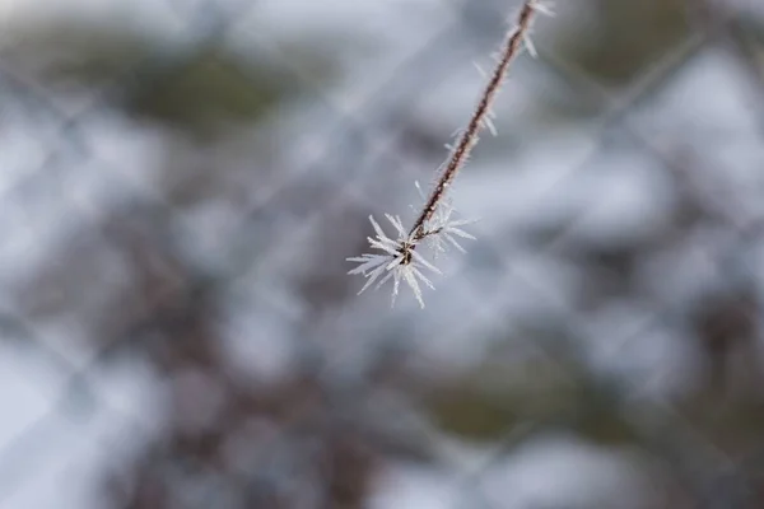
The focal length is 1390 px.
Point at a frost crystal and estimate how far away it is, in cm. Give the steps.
Location: (406, 252)
Endpoints: (359, 292), (473, 220)
Apparent span = √((473 - 359)² + (292 - 220)²) = 135 px
Real span ≈ 2.0 cm
Distance = focal length · real span / apparent span = 1390 · 2.0 / 135 = 20.6 cm
